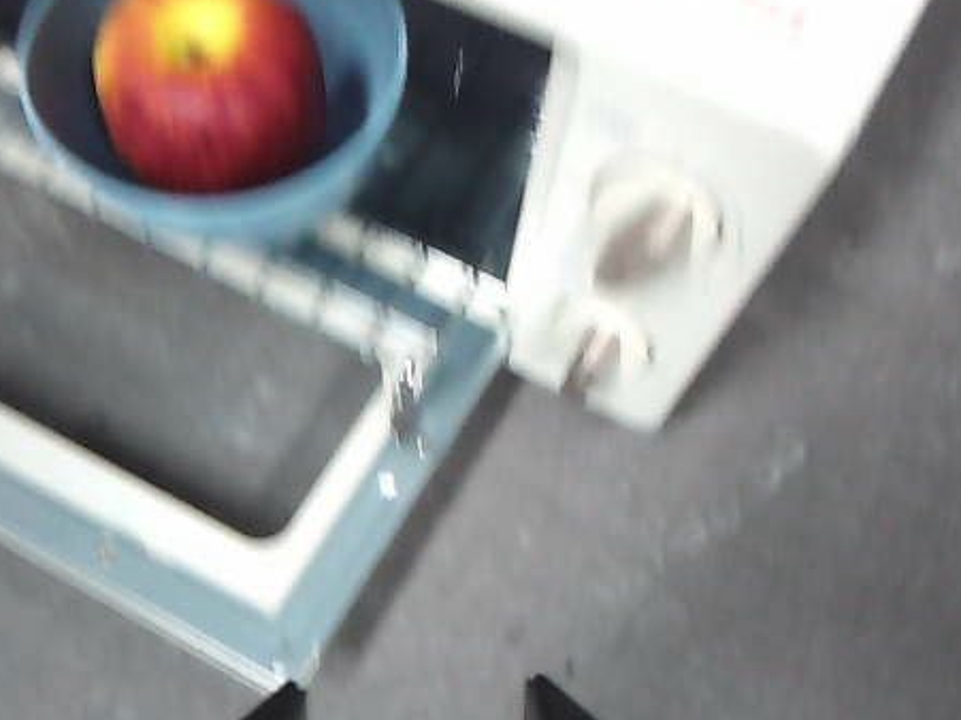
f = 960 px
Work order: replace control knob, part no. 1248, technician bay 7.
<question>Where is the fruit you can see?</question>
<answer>In the blue bowl</answer>
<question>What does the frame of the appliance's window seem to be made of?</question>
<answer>It seems to be made of plastic.</answer>
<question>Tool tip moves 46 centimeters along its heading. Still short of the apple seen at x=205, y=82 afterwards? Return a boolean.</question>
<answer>False</answer>
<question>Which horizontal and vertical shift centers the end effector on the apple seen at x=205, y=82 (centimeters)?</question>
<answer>Lining up the fingers on the apple seen at x=205, y=82 means moving them 6.3 centimeters to the left and 7.9 centimeters up.</answer>
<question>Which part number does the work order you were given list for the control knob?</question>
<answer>Part no. 1248</answer>
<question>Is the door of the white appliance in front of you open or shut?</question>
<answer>Open</answer>
